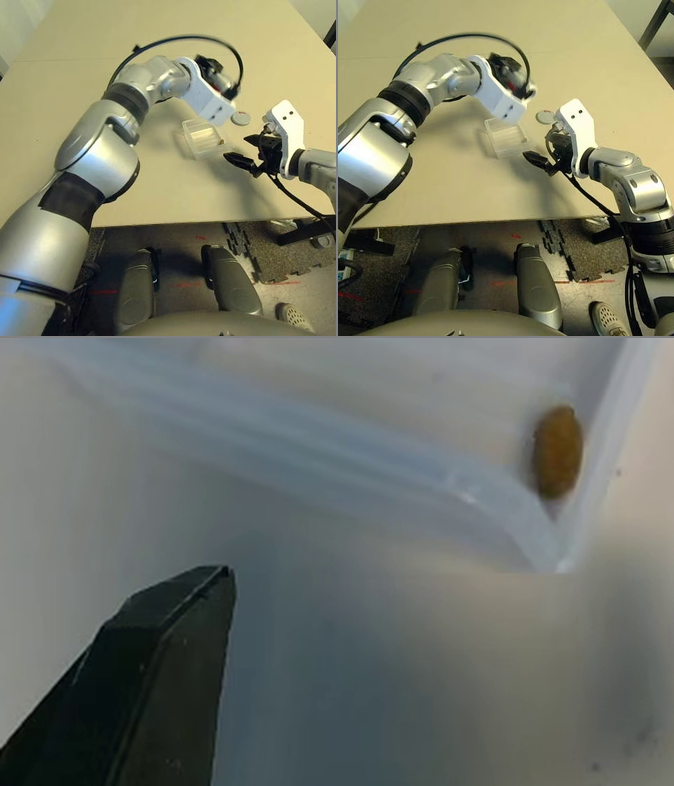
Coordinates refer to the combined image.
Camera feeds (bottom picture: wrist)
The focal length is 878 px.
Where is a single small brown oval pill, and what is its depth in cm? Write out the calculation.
Position in the image: (560, 454)
Edge pixels: (550, 505), (560, 406)
Apparent size = √((560 − 550)² + (505 − 406)²) = 100 px
Real size ≈ 1.7 cm
Depth = focal length × real size ÷ apparent size = 878 × 1.7 ÷ 100 = 14.9 cm
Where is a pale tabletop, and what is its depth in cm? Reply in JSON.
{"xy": [455, 720], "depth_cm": 13.3}
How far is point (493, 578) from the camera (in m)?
0.142
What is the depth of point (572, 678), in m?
0.133
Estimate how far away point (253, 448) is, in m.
0.152
